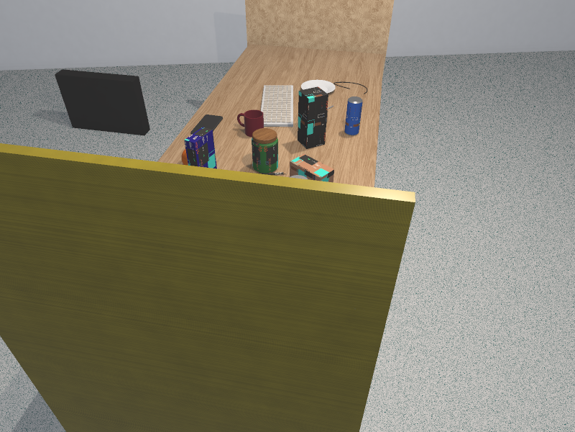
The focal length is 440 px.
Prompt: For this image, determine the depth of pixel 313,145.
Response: 1.56 m

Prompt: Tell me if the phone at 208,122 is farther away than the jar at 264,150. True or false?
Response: true

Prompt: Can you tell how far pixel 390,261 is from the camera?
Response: 0.56 m

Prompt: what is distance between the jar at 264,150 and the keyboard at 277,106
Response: 0.47 m

